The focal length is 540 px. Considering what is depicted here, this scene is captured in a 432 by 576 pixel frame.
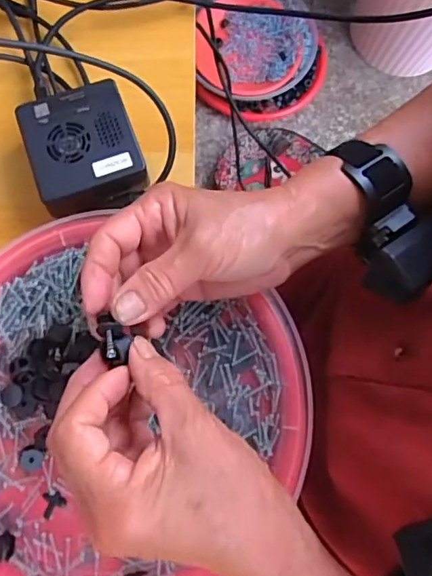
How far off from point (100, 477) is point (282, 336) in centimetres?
15.7

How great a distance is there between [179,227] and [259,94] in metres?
0.683

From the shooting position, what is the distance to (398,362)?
331 millimetres

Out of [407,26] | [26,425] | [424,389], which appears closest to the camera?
[424,389]

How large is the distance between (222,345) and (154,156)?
153mm

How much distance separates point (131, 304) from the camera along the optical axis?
27.7cm

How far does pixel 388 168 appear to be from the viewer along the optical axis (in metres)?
0.316

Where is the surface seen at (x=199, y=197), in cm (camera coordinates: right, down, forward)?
(-0.9, -5.0, 29.2)

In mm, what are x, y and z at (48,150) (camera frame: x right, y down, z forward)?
(-113, -93, 352)

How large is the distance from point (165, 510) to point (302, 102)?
2.777 ft

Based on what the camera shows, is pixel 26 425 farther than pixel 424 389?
Yes

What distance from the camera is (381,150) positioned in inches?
12.57

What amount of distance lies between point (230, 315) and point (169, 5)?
0.262 m

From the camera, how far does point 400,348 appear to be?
13.06 inches

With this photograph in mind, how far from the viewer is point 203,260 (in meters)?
0.277

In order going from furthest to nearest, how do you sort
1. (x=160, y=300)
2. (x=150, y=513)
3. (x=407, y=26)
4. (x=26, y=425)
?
(x=407, y=26), (x=26, y=425), (x=160, y=300), (x=150, y=513)

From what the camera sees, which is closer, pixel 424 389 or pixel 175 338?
pixel 424 389

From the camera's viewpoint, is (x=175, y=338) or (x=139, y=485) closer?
(x=139, y=485)

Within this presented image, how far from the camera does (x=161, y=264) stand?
0.281m

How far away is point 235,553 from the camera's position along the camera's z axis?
0.249 meters

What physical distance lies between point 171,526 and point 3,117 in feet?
1.035

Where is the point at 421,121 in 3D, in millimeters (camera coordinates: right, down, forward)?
(131, -106, 332)

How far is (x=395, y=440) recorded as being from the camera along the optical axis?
12.43 inches
